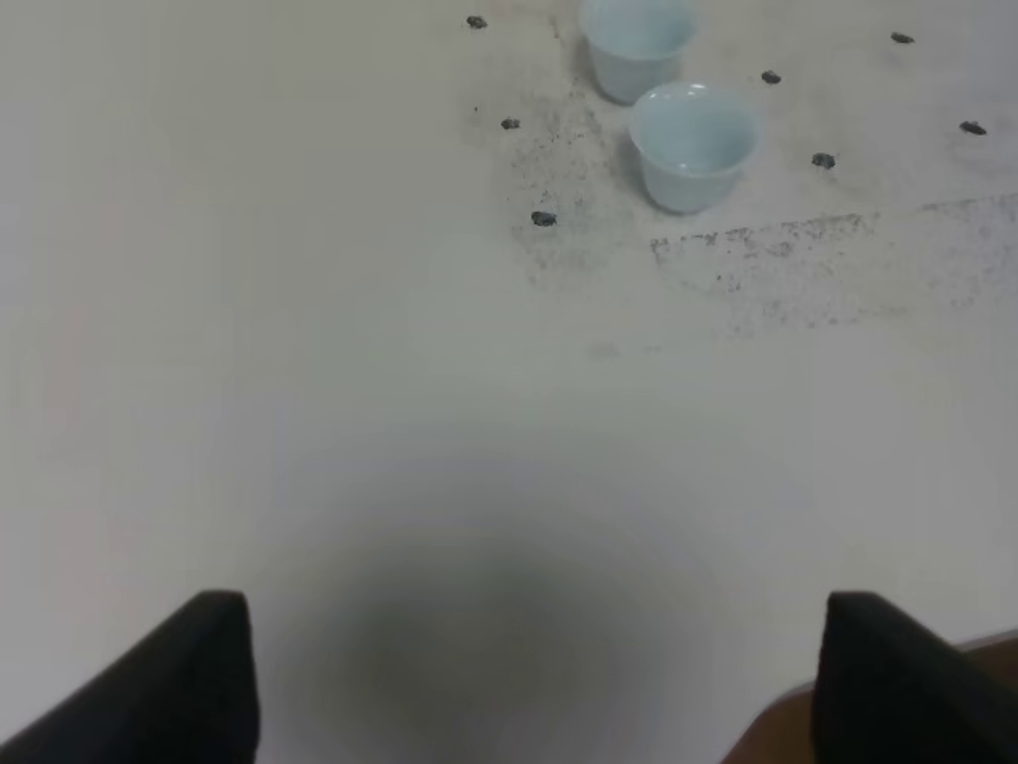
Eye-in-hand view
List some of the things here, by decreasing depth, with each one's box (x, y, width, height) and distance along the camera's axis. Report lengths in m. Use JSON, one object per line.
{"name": "small white cup", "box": [581, 0, 116, 105], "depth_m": 0.468}
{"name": "small white cup", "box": [630, 83, 129, 130], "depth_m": 0.431}

